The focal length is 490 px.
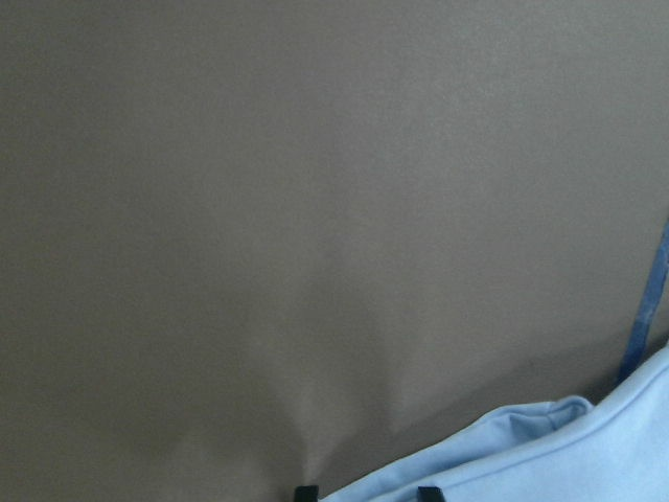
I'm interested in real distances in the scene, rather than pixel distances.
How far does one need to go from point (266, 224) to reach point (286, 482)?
0.282ft

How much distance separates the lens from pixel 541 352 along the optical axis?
0.191 meters

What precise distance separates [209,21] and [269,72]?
0.025 meters

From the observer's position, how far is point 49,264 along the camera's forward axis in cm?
14.3

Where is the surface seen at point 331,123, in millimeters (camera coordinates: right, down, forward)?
(-1, -45, 170)

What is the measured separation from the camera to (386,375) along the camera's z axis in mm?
172

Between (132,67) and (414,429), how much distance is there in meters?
0.154

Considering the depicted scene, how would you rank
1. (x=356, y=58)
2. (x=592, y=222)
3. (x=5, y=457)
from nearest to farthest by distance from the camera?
(x=5, y=457), (x=356, y=58), (x=592, y=222)

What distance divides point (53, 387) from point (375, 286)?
0.346ft

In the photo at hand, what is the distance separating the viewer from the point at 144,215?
0.151 meters

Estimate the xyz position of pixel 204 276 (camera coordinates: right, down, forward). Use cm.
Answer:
(-4.2, 0.7, 15.6)

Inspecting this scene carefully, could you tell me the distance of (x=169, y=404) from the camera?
0.152 m

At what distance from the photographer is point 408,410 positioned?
174 millimetres

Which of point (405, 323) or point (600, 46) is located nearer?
point (405, 323)

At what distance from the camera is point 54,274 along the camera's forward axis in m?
0.144

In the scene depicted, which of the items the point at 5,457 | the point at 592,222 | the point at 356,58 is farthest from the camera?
the point at 592,222

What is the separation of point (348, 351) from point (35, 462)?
10.0 centimetres

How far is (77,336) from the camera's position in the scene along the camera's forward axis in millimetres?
145

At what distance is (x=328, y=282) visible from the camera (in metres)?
0.167

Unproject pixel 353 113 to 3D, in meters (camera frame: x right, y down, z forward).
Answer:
(0.007, -0.050, 0.172)

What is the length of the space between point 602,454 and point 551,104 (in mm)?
137

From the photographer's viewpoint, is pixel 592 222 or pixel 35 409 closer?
pixel 35 409

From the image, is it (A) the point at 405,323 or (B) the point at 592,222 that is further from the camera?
(B) the point at 592,222
